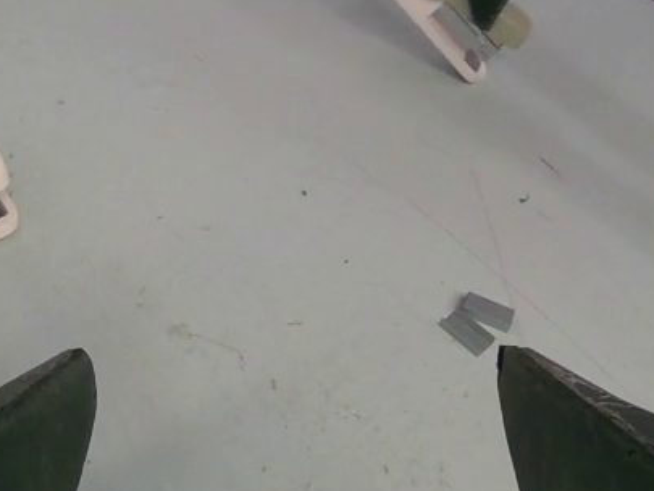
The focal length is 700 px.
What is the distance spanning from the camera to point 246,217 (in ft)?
1.269

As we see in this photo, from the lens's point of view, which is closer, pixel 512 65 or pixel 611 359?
pixel 611 359

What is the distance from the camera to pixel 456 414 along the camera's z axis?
1.061 feet

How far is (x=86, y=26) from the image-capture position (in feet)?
1.607

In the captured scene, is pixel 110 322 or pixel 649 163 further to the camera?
pixel 649 163

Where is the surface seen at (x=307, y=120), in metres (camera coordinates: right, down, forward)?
(-0.013, -0.081, 0.460)

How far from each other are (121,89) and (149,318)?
0.613 ft

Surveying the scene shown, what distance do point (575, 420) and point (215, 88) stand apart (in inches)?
15.67

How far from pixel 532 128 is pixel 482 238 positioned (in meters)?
0.133

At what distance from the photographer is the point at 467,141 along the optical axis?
479 mm

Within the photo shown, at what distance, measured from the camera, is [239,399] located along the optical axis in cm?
30.6

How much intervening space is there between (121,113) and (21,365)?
18.9cm

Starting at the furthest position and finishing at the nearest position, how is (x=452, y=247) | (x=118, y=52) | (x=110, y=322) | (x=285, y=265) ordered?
(x=118, y=52)
(x=452, y=247)
(x=285, y=265)
(x=110, y=322)

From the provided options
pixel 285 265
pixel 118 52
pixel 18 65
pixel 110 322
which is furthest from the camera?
pixel 118 52

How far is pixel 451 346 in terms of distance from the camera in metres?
0.351

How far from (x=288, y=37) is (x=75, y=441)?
0.442 m

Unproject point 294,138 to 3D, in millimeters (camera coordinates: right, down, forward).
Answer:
(-21, -68, 445)

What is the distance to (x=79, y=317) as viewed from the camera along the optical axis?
1.050 feet

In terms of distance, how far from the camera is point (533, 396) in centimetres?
12.9

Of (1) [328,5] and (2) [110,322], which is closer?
(2) [110,322]

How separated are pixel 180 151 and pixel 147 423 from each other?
0.183m

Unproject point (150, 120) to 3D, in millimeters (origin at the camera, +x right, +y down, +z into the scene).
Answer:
(-109, -77, 430)

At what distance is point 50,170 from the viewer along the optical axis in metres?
0.383
